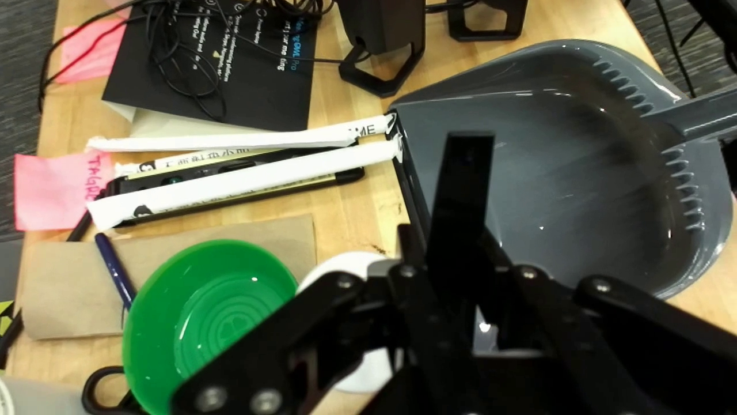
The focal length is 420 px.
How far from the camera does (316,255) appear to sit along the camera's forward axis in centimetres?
35.0

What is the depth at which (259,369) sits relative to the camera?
86 millimetres

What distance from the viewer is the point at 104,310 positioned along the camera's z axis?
1.089 feet

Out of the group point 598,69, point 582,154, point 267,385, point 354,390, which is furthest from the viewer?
point 582,154

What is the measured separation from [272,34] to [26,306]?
316 millimetres

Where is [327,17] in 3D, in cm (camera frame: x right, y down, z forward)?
(-4.3, -20.0, 44.4)

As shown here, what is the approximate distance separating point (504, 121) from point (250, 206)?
0.23m

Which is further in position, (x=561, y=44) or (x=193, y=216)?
(x=193, y=216)

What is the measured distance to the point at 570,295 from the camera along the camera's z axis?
0.401ft

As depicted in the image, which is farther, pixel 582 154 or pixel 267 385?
pixel 582 154

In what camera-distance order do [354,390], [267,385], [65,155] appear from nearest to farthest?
[267,385] < [354,390] < [65,155]

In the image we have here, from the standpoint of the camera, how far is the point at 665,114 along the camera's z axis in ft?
0.96

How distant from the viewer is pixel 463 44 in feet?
1.38

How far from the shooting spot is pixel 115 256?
13.84 inches

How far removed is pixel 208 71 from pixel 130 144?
95 millimetres

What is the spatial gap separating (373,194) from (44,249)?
0.28m

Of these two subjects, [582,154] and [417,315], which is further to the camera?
[582,154]

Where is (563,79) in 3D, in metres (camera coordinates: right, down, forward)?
(0.168, -0.111, 0.364)

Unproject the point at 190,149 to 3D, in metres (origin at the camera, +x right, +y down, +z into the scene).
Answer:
(-0.159, -0.052, 0.378)

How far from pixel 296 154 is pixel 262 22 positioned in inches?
6.19

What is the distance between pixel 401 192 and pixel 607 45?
0.632 feet

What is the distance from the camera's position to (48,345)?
1.093ft

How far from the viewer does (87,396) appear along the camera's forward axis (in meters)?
0.30
